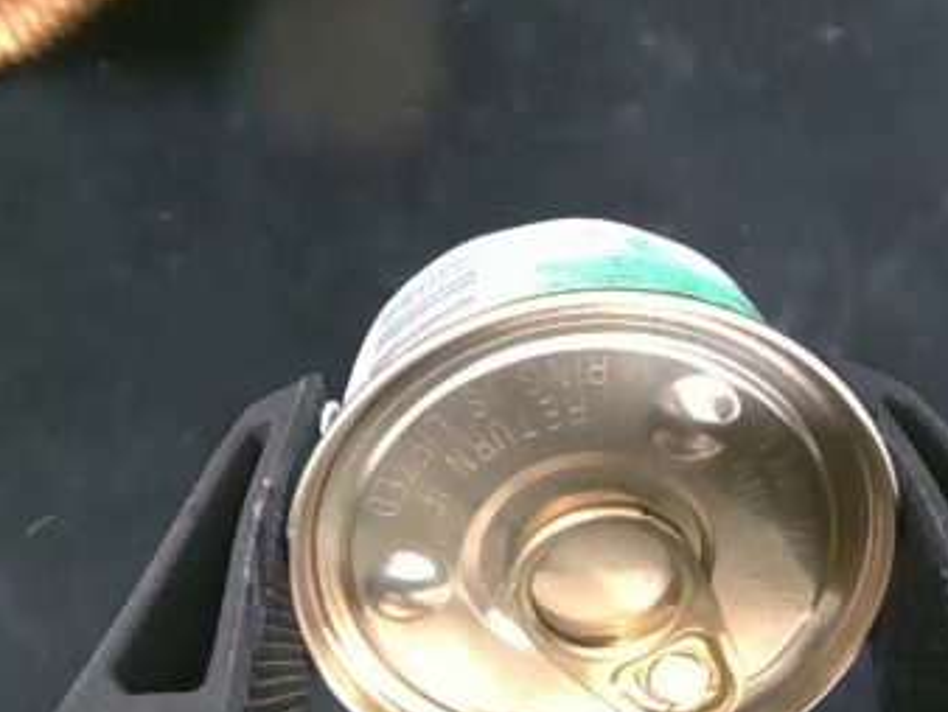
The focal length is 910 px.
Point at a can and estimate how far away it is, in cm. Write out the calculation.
Position in the image: (598, 497)
Edge pixels: (343, 406), (859, 646)
Apparent size = √((859 - 343)² + (646 - 406)²) = 569 px
True size ≈ 6.2 cm
Depth = focal length × true size / apparent size = 910 × 6.2 / 569 = 9.9 cm
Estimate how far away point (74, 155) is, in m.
0.167
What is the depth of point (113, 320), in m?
0.167
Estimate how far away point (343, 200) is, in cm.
18.0
